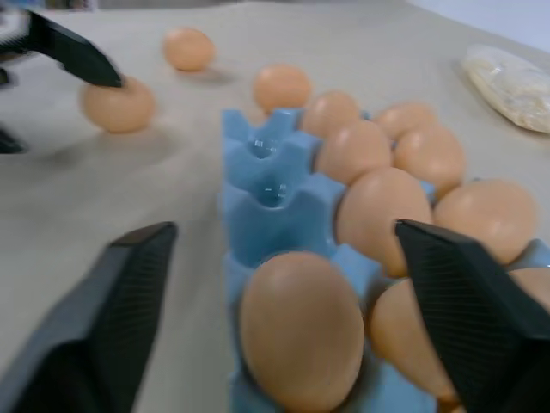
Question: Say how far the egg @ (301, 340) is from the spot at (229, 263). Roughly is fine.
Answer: ~4 centimeters

